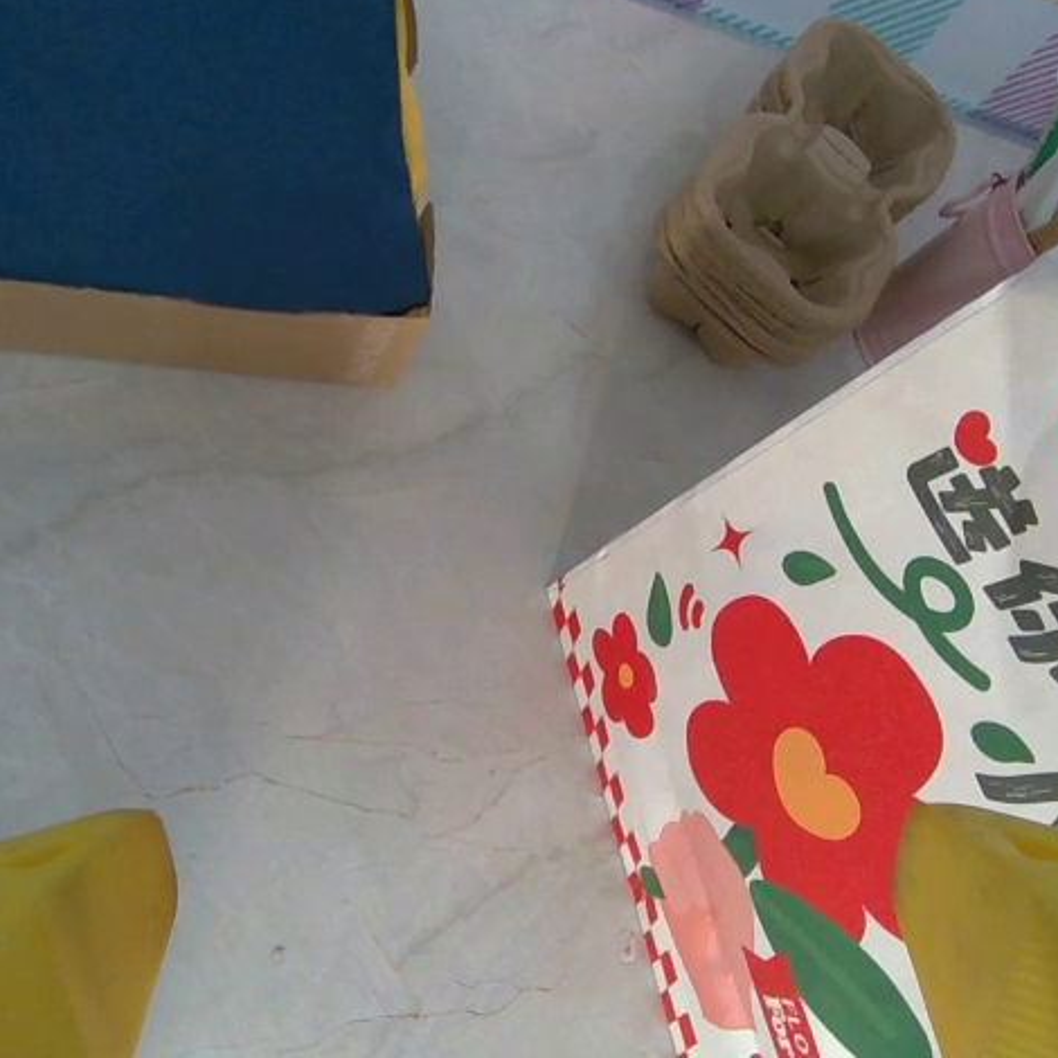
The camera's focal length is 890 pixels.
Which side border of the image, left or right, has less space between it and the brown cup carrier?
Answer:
right
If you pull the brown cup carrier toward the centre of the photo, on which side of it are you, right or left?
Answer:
left
